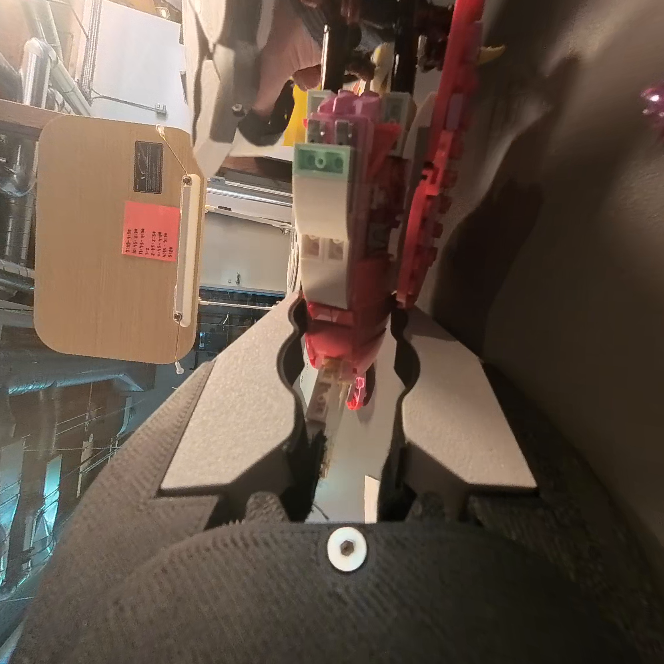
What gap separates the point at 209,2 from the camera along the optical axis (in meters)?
0.160

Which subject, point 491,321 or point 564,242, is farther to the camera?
point 491,321

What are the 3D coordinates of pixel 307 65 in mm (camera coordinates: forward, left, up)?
(183, 12, 151)

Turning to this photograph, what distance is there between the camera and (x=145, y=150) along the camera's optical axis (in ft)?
1.564

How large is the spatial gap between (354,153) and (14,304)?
11.190ft

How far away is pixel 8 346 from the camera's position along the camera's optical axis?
10.646 ft

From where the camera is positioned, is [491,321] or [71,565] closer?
[71,565]

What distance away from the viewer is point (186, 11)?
0.197 metres

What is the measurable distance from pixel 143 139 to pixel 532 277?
22.35 inches

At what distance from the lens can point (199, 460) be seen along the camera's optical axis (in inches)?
2.73

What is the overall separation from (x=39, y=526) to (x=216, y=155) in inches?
199.52

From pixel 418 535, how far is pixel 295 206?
8.5 centimetres

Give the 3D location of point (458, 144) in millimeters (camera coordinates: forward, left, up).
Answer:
(90, -37, 54)

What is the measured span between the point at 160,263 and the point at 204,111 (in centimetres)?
33.8

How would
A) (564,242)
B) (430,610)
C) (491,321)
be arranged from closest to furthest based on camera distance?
(430,610) < (564,242) < (491,321)

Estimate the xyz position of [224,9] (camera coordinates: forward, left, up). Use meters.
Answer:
(0.148, 0.047, 0.146)

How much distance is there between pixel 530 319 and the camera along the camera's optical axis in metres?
0.084

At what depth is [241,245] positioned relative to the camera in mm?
4215

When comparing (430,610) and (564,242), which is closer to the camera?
(430,610)

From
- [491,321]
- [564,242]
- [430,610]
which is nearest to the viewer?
[430,610]

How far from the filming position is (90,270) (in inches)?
19.65

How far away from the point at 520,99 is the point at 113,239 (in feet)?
1.805

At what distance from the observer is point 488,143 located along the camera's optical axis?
106 mm
